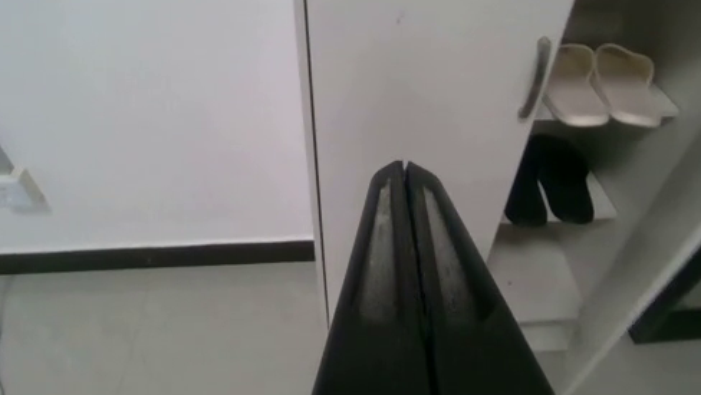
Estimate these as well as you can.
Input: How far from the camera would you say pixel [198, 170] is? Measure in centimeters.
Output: 91.6cm
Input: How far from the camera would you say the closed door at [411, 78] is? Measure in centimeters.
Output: 47.2cm
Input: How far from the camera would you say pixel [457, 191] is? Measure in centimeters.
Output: 59.3cm
